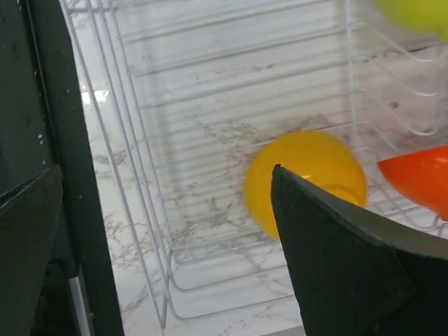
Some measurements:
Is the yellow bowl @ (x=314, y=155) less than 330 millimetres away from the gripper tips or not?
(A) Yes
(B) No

A

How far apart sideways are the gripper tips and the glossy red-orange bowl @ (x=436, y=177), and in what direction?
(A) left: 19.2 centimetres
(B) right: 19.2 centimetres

B

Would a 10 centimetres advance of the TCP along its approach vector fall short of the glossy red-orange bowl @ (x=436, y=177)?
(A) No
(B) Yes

A

